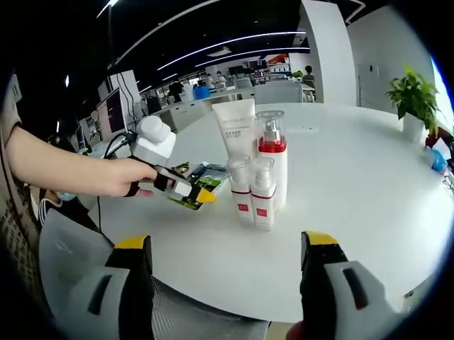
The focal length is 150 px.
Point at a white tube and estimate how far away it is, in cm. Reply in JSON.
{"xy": [235, 116], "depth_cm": 19.3}
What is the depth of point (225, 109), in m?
0.192
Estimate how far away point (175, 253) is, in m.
0.211
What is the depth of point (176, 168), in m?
0.464
